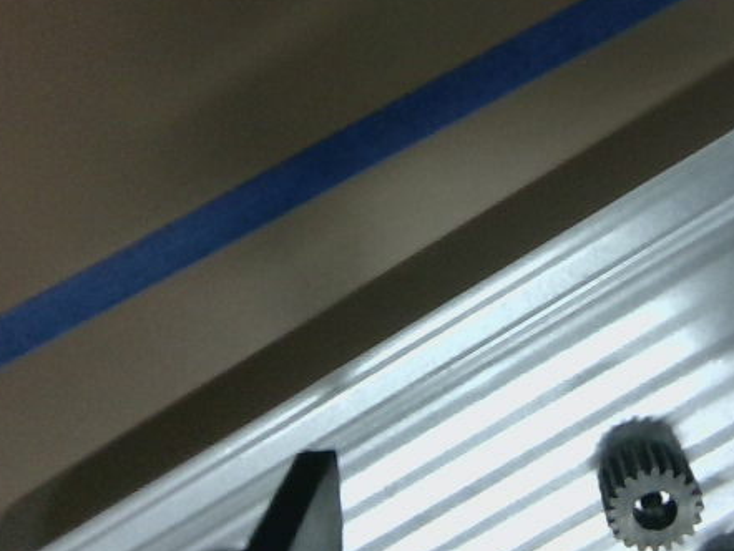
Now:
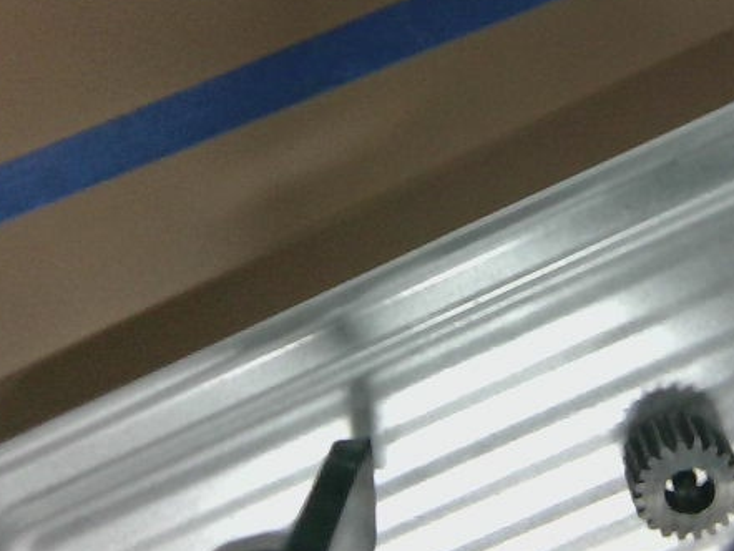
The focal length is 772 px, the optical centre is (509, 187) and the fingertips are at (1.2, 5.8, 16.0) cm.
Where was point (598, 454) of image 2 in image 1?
[574, 485]
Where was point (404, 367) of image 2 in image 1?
[393, 432]
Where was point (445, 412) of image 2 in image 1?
[434, 465]
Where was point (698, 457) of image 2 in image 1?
[656, 481]
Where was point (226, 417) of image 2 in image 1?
[247, 491]
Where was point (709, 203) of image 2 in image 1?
[642, 261]
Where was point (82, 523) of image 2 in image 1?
out of view
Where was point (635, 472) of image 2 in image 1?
[606, 499]
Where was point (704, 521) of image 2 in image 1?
[672, 535]
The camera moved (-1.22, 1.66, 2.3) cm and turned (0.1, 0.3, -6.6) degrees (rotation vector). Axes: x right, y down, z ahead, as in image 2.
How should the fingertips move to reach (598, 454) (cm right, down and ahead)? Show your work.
In image 1: (574, 485)
Lens distortion: small
Without the rotation = (574, 485) rotated by (-0.1, -0.3, 6.6) degrees = (535, 492)
Disparity in x = 535 - 598 = -63 px
Pixels from centre = 535 - 509 = 26 px
Depth = (focal length × move right - pixels from centre × move ahead) / disparity = (772 × (-1.22) - 26 × 2.3) / (-63) = (-941.84 - 59.8) / (-63) = -1001.64 / (-63) = 15.9 cm
Right of the camera = (x - centre x) × depth / focal length = (598 - 509) × 15.9 / 772 = 1.8 cm
Down from the camera = (y - centre y) × depth / focal length = (454 - 187) × 15.9 / 772 = 5.5 cm
Offset = (right, down, depth) - fingertips = (1.8, 5.5, 15.9) - (1.2, 5.8, 16.0) = (0.6, -0.3, -0.1) cm
Between the fingers? yes
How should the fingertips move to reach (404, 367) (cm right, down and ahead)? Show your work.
In image 1: (393, 432)
Lens distortion: small
Without the rotation = (393, 432) rotated by (-0.1, -0.3, 6.6) degrees = (361, 418)
Disparity in y = 418 - 367 = 51 px
Pixels from centre = 418 - 187 = 231 px
Depth = (focal length × move down - pixels from centre × move ahead) / disparity = (772 × 1.66 - 231 × 2.3) / 51 = (1281.52 - 531.3) / 51 = 750.22 / 51 = 14.7 cm
Right of the camera = (x - centre x) × depth / focal length = (404 - 509) × 14.7 / 772 = -2.0 cm
Down from the camera = (y - centre y) × depth / focal length = (367 - 187) × 14.7 / 772 = 3.4 cm
Offset = (right, down, depth) - fingertips = (-2.0, 3.4, 14.7) - (1.2, 5.8, 16.0) = (-3.2, -2.4, -1.3) cm
Between the fingers? no
